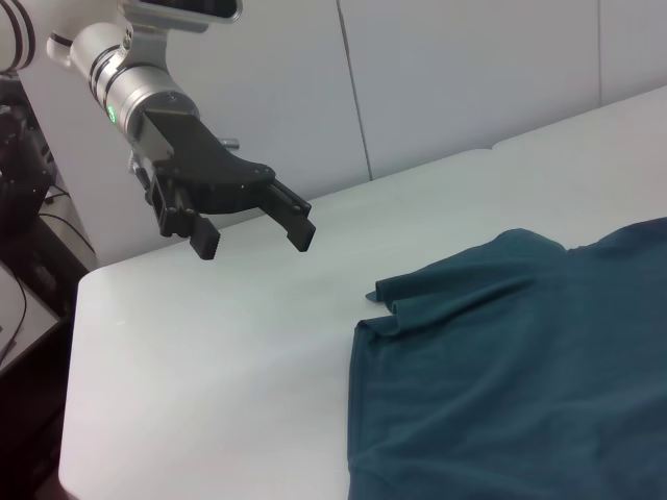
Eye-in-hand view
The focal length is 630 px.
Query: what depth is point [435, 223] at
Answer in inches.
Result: 29.0 inches
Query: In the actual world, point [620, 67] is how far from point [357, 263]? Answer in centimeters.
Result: 52.3 centimeters
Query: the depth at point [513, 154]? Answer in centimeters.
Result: 87.0 centimeters
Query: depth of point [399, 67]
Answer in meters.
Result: 0.827 meters
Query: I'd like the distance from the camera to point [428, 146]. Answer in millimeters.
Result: 894 millimeters
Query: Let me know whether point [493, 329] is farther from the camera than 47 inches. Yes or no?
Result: No
